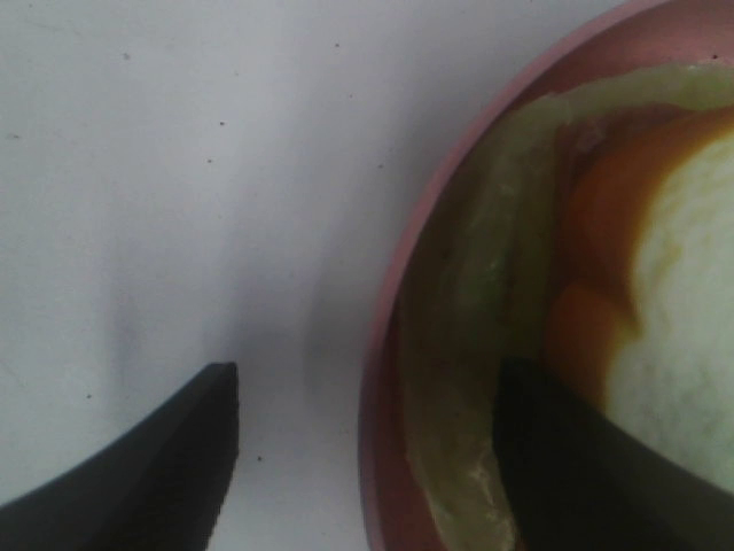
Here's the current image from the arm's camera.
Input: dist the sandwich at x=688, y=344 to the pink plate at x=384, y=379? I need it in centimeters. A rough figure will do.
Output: About 6 cm.
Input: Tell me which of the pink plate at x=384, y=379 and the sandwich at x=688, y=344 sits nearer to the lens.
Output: The sandwich.
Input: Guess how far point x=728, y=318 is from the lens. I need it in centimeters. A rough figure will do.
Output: About 11 cm.
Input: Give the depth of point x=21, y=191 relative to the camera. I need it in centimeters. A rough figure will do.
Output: About 14 cm.
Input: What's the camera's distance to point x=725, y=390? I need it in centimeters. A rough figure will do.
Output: About 11 cm.
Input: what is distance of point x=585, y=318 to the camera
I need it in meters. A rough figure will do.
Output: About 0.11 m.
